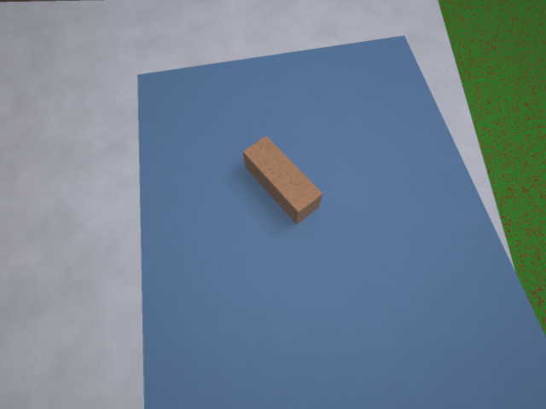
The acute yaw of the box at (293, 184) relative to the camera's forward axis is 36°.
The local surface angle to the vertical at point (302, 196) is 90°.
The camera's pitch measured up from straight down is 23°.
